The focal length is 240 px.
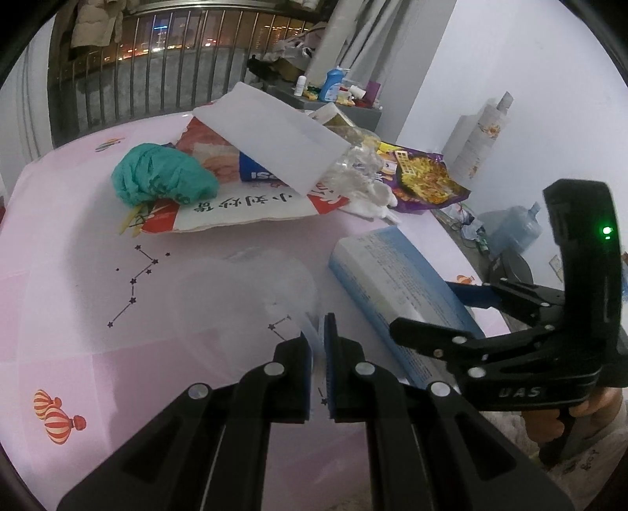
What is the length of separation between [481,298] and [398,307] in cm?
7.1

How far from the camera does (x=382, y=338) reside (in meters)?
0.16

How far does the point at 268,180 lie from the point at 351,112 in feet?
3.57

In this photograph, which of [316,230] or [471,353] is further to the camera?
[316,230]

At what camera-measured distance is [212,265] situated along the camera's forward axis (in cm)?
17.2

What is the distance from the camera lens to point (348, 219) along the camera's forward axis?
0.808 feet

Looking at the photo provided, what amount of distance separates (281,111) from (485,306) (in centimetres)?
23.8

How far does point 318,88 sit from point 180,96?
1.50m

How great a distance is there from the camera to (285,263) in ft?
0.62

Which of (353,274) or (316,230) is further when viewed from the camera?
(316,230)

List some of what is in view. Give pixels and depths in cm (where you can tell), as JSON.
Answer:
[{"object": "clear plastic cup", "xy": [251, 291]}, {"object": "water jug", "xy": [514, 228]}, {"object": "teal crumpled bag", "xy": [163, 179], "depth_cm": 15.1}, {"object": "grey cabinet", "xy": [345, 110]}, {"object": "red-and-white snack bag", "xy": [243, 208], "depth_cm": 16.6}, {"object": "pink table", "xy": [70, 244]}]

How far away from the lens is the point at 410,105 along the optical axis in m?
1.05

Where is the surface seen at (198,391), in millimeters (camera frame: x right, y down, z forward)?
(-38, 41, 66)

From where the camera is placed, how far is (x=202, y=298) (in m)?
0.15

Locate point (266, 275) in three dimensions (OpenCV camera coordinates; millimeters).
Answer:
(-35, 7, 179)

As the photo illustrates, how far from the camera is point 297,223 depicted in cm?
22.3

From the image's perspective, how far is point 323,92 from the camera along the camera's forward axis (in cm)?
88.4

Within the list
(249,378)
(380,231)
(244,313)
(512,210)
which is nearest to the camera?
(249,378)
